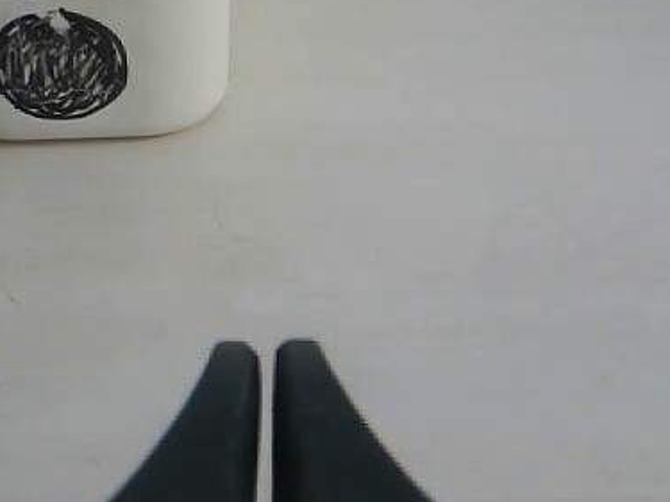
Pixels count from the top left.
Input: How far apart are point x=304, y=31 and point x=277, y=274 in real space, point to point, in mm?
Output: approx 243 millimeters
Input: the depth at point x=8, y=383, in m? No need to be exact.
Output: About 0.35 meters.
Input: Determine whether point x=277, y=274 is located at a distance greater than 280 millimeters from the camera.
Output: Yes
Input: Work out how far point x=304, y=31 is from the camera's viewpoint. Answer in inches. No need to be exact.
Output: The depth is 23 inches.
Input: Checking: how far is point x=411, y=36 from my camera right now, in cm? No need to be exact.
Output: 58 centimeters or so.
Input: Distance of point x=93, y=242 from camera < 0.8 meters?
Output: Yes
